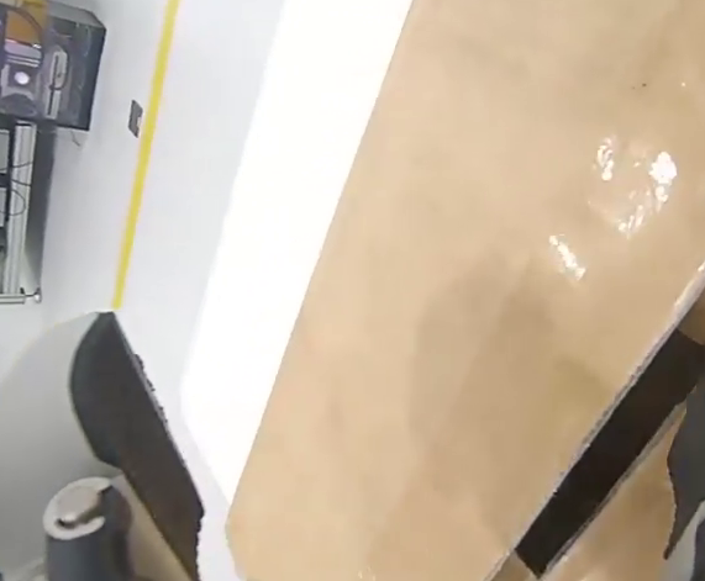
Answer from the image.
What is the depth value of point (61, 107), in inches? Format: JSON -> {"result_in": 107.5}
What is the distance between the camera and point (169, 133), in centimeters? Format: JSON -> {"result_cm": 219.9}
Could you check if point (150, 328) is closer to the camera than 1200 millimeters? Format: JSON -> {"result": false}
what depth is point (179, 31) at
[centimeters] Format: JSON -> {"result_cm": 211.8}
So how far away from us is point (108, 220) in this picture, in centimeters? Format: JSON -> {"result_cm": 268.7}
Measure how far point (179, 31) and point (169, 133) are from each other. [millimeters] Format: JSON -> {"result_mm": 339}
